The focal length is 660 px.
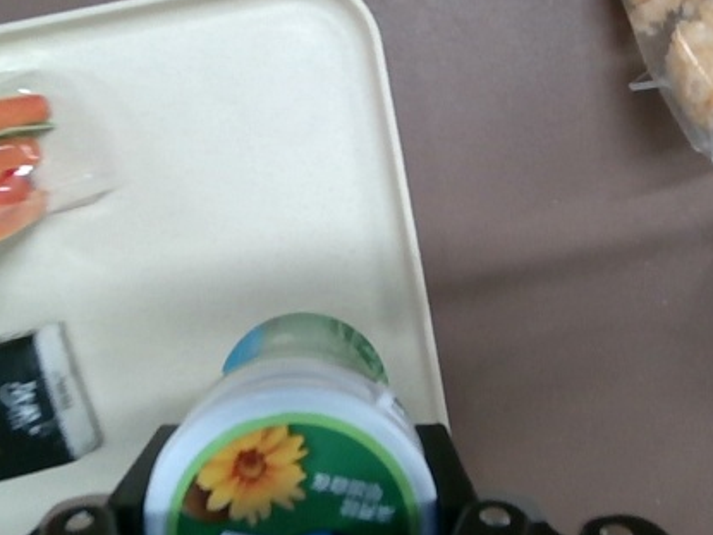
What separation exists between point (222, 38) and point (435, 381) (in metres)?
0.17

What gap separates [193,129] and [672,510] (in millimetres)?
265

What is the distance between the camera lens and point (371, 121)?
10.48 inches

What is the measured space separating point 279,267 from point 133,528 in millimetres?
168

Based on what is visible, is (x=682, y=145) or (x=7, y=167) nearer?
(x=7, y=167)

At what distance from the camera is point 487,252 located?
0.28 metres

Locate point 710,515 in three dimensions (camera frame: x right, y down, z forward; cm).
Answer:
(15.7, 10.9, 30.1)

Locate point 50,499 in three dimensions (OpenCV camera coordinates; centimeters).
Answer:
(-13.3, 10.1, 29.3)

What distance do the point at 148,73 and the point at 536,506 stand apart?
0.24 m

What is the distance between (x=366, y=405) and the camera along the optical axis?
0.12 m

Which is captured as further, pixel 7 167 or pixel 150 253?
pixel 150 253

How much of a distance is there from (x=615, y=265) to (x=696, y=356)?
0.05 metres

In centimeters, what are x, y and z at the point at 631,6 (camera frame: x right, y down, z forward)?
(10.3, -9.8, 24.1)

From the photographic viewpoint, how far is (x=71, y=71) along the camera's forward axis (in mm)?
261

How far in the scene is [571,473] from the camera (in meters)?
0.30

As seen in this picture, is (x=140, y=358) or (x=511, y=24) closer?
(x=511, y=24)

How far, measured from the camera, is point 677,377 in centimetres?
29.0

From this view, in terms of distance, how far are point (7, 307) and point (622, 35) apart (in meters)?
0.28

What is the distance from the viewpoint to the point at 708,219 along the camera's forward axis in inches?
10.92

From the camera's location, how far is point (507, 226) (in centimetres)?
27.7

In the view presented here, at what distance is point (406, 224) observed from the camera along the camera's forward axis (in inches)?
10.47
